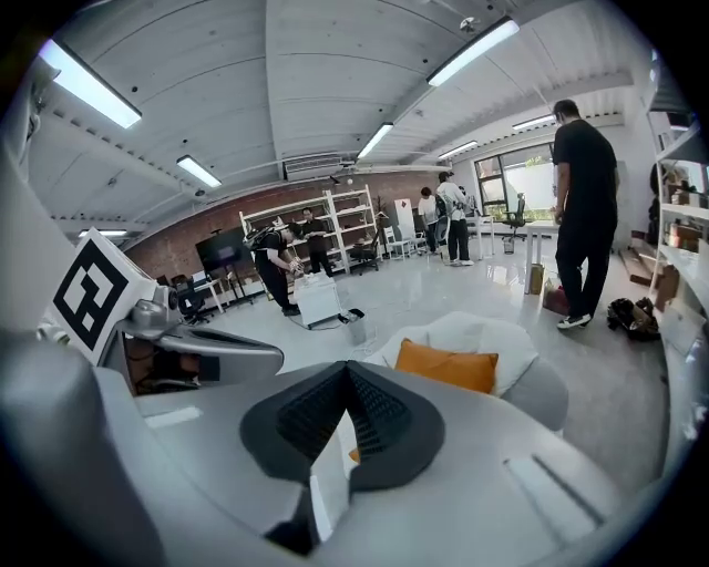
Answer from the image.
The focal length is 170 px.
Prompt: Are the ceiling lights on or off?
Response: They are on.

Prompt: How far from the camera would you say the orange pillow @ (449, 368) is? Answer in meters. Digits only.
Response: 0.49

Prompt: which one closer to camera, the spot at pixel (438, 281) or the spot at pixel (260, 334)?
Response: spot at pixel (260, 334)

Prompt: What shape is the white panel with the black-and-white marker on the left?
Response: It is roughly a flat square.

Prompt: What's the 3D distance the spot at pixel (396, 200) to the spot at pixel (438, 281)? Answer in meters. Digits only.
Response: 2.78

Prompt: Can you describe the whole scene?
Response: This is a wide fisheye view of a bright indoor workspace with a glossy pale floor, shelves, desks and chairs. Several people are standing around the room, some of them gathered near a small white piece of furniture. A grey gripper with black fingers fills the foreground.

